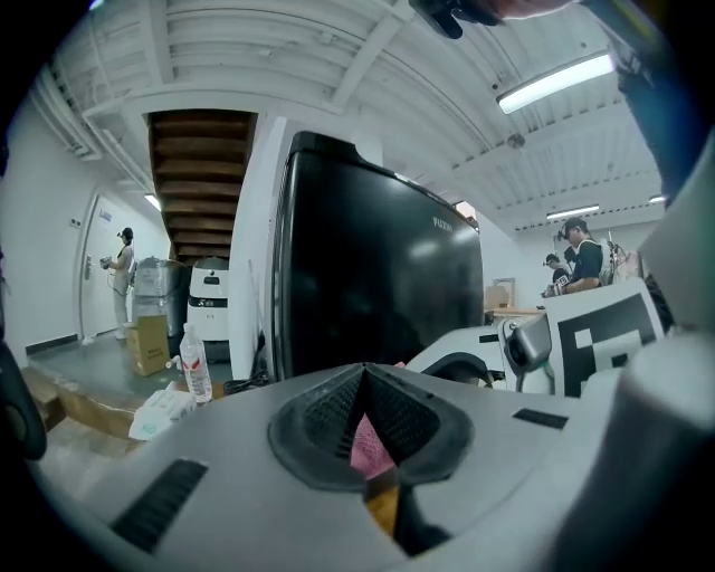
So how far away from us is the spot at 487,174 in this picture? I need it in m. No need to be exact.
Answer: around 2.1 m
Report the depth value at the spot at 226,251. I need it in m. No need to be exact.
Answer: around 2.4 m
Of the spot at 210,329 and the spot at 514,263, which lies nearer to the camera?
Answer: the spot at 210,329
